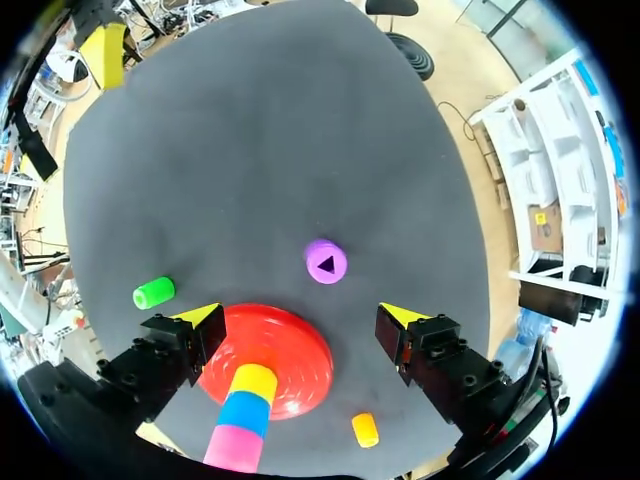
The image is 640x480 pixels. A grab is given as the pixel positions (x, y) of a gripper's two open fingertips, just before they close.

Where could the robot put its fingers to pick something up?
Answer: [[149, 272], [165, 310]]

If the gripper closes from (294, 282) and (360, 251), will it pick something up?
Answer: Yes

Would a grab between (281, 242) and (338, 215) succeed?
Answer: No

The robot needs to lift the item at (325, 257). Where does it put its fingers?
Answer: [[299, 273], [348, 245]]

